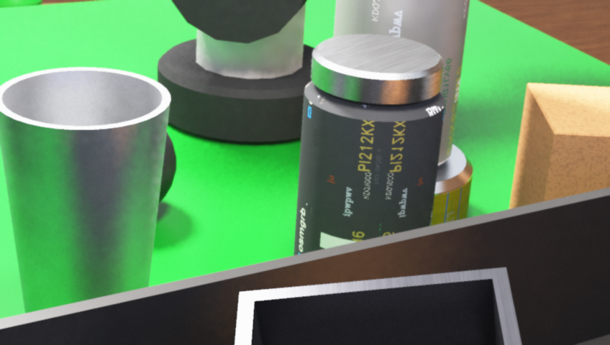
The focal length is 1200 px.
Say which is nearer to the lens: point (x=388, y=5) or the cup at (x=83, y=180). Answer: the cup at (x=83, y=180)
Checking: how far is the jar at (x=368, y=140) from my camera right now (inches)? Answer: 20.2 in
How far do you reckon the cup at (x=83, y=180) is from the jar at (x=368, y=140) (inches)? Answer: 5.0 in
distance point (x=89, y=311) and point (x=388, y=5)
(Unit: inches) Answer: 9.5 in
